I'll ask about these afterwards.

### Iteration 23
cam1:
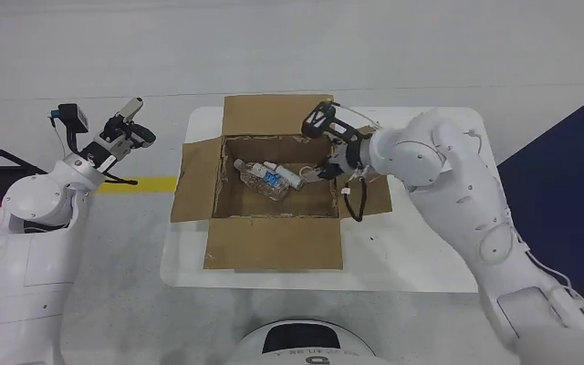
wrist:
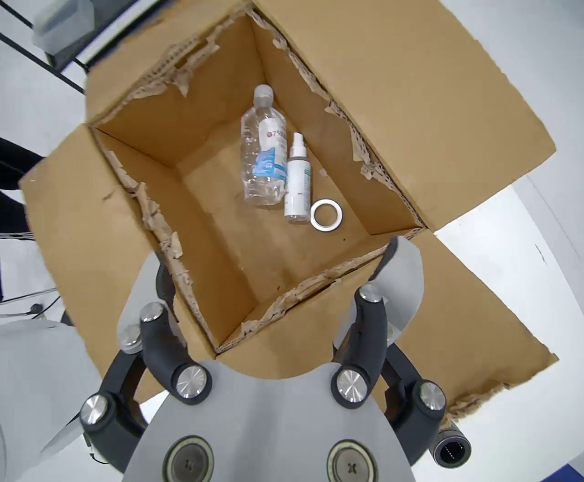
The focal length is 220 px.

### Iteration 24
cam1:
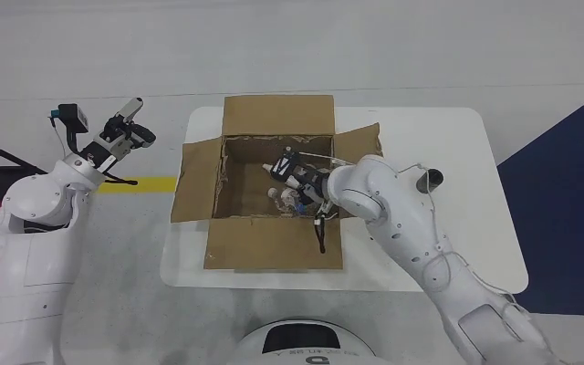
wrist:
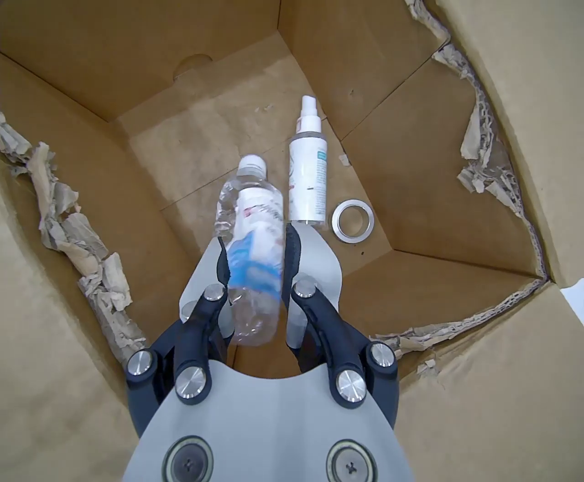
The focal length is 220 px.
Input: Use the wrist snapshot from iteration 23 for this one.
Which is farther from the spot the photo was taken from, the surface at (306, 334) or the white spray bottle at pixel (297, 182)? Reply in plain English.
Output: Of the surface at (306, 334) and the white spray bottle at pixel (297, 182), the more distant from the viewpoint is the white spray bottle at pixel (297, 182).
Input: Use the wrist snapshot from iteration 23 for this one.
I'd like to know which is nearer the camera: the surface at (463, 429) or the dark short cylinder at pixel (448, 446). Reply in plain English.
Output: Looking at the surface at (463, 429) and the dark short cylinder at pixel (448, 446), the camera sits closer to the dark short cylinder at pixel (448, 446).
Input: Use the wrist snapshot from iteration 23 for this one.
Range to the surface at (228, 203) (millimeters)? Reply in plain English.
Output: The distance between the lens and the surface at (228, 203) is 381 millimeters.
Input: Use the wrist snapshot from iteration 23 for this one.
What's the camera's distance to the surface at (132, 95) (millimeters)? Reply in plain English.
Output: In camera coordinates, the surface at (132, 95) has a depth of 244 millimeters.
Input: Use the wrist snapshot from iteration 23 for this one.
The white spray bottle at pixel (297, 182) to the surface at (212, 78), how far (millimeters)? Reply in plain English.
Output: Between the white spray bottle at pixel (297, 182) and the surface at (212, 78), the distance is 176 millimeters.
